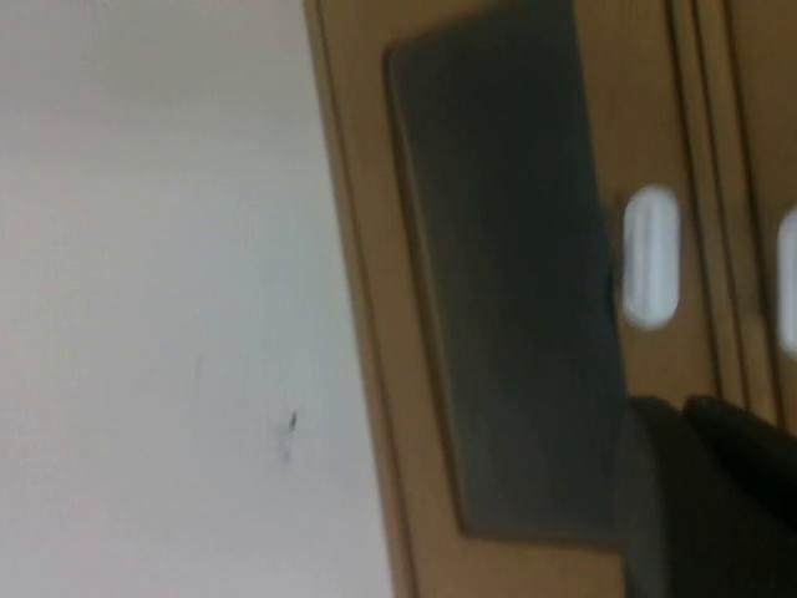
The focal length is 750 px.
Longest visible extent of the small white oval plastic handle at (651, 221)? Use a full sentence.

The estimated length of the small white oval plastic handle at (651, 221) is 0.044m.

